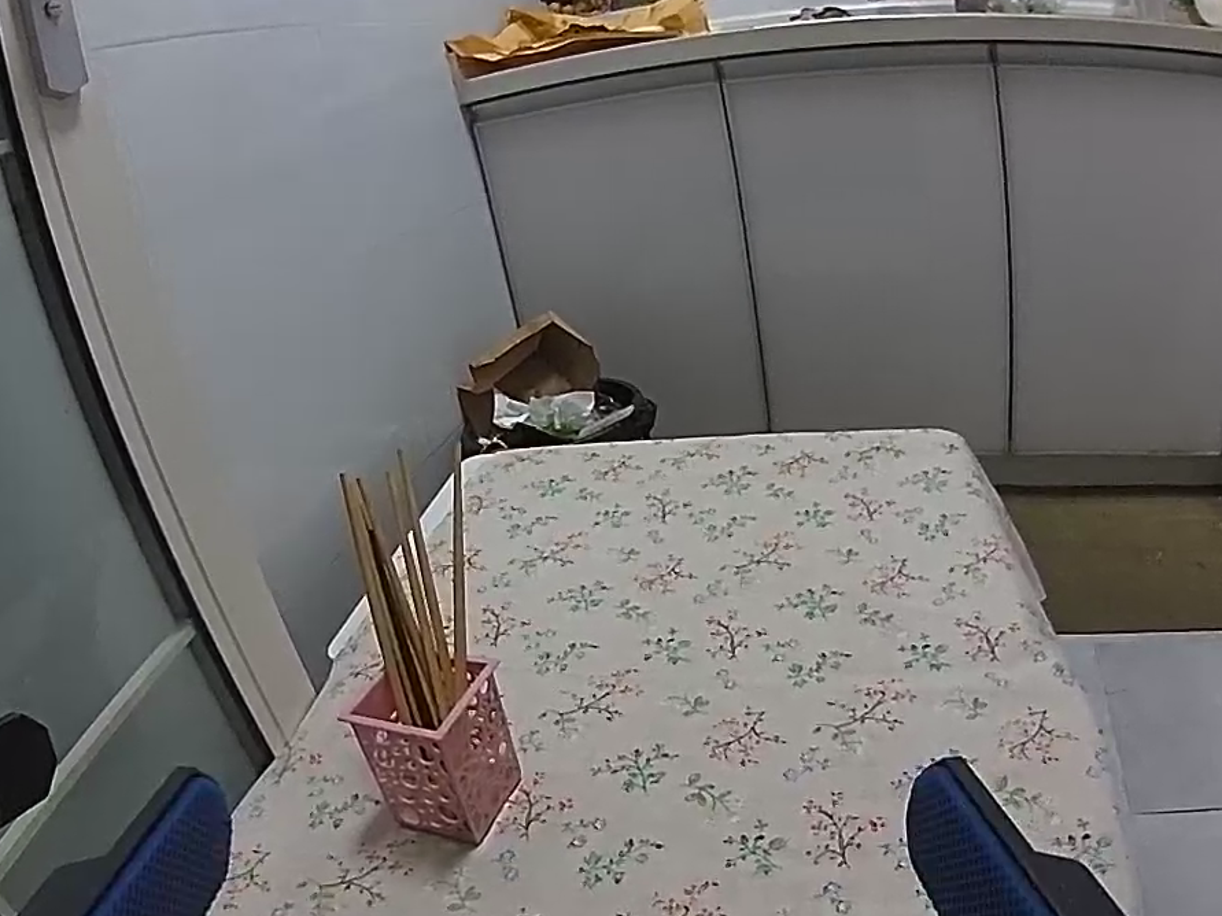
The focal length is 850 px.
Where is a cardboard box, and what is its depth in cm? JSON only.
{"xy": [543, 361], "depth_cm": 126.7}
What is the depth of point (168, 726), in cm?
55.1
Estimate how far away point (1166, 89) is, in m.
0.856
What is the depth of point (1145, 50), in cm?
83.7
